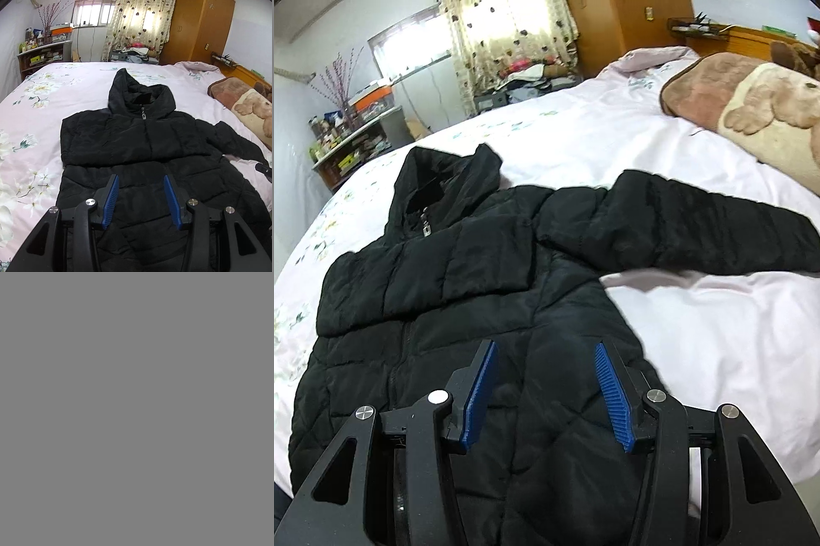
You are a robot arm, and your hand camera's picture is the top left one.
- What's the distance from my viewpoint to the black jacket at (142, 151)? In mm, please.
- Around 291 millimetres.
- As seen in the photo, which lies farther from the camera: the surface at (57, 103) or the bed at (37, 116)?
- The surface at (57, 103) is further.
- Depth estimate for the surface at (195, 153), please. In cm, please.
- About 33.1 centimetres from the camera.
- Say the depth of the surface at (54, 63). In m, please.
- That's 0.880 metres.
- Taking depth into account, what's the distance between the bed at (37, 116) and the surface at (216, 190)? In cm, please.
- ~58.9 centimetres
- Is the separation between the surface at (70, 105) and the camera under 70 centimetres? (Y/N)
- Y
